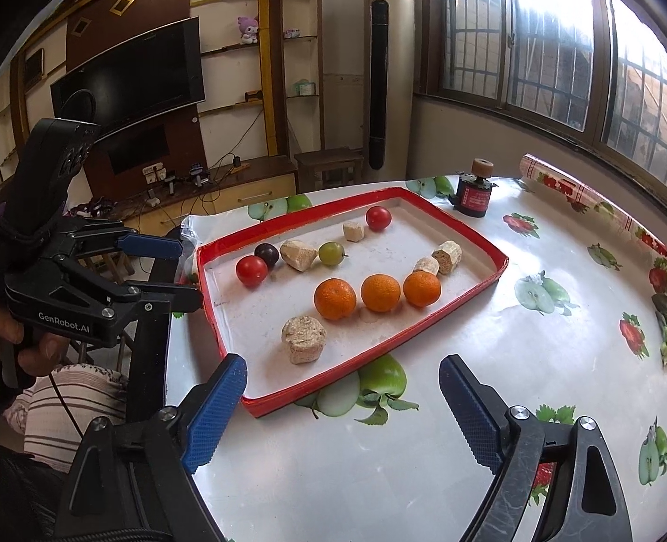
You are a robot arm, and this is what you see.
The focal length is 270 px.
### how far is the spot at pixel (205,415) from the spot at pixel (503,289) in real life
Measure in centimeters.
They're about 30.6 centimetres apart.

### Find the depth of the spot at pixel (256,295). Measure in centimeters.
Looks like 26.5 centimetres.

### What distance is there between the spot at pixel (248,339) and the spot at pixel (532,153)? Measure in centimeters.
Just about 157.4 centimetres.

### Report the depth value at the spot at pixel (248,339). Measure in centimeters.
Depth: 22.6 centimetres.

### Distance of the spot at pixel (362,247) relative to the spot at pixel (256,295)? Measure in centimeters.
Approximately 13.7 centimetres.

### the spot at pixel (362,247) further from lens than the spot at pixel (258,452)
yes

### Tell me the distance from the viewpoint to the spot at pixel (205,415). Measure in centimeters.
The depth is 7.1 centimetres.

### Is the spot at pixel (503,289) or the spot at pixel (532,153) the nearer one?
The closer one is the spot at pixel (503,289).

